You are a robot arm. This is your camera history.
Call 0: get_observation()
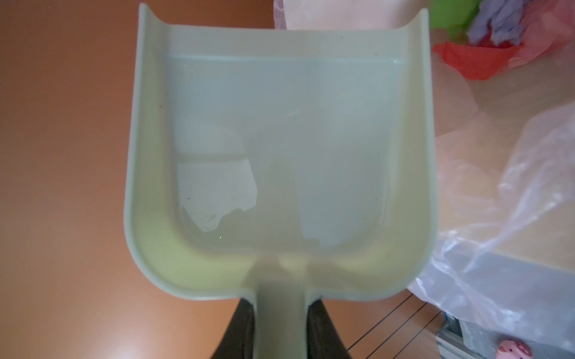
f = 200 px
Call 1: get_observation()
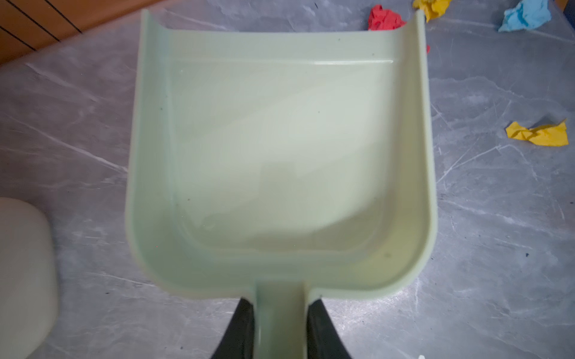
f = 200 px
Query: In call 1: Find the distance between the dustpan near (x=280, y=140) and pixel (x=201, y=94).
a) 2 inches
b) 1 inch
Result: a) 2 inches
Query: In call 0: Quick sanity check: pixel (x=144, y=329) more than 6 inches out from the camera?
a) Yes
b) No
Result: a) Yes
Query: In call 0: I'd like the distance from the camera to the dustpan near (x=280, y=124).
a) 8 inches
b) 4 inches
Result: b) 4 inches
